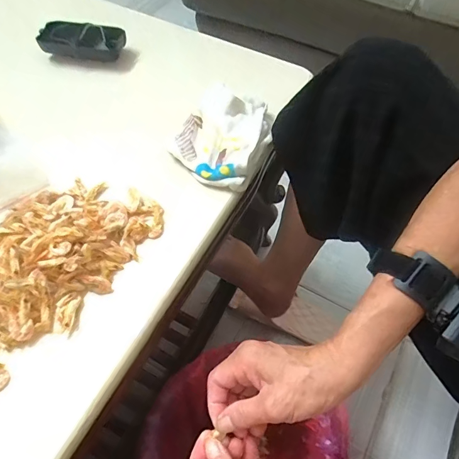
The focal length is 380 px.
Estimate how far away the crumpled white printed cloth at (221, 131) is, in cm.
42.2
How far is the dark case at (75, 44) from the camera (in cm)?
50.2
